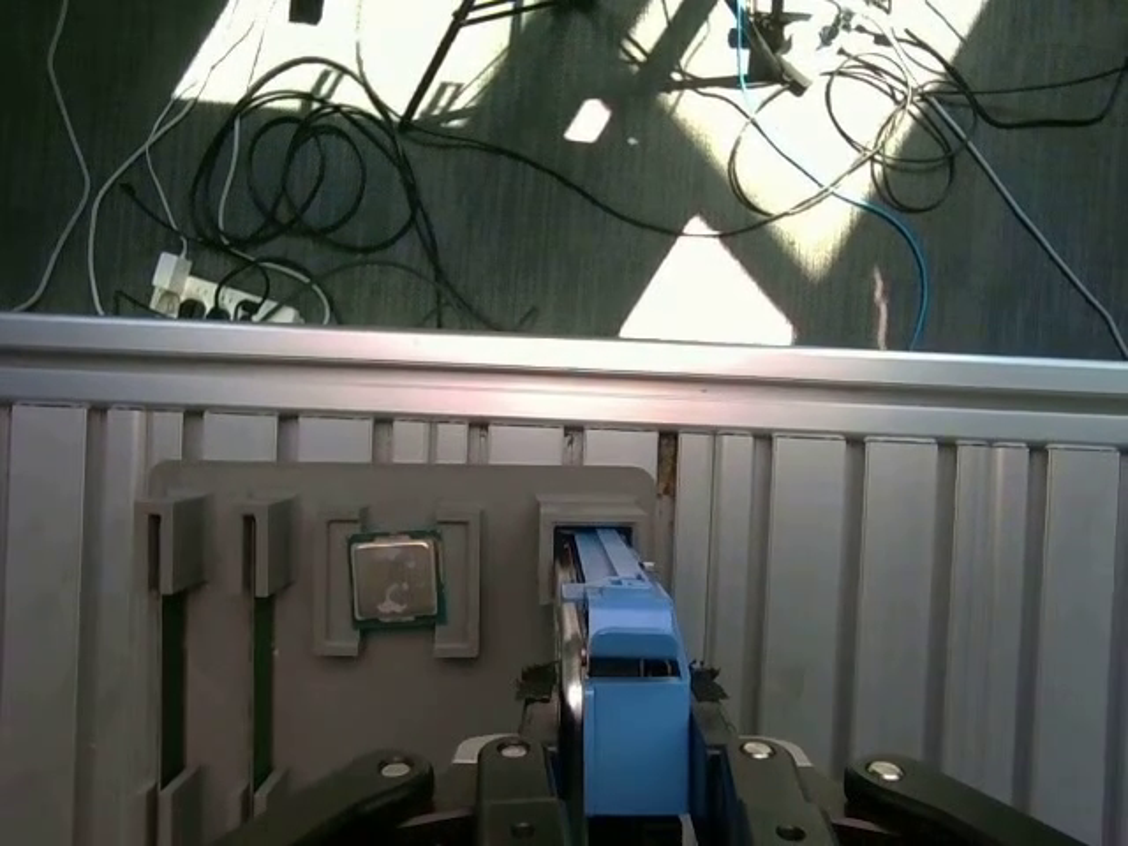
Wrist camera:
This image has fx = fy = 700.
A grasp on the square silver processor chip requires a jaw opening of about 1.3 inches.
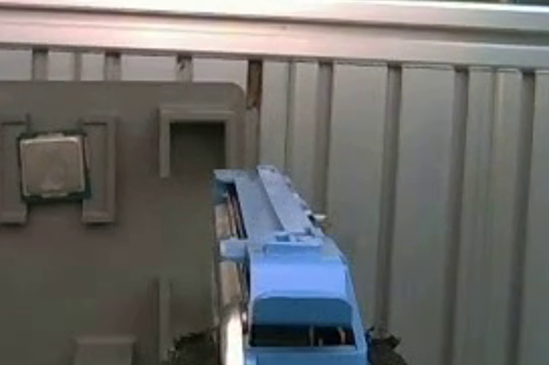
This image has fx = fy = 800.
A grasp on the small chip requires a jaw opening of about 1.3 inches.
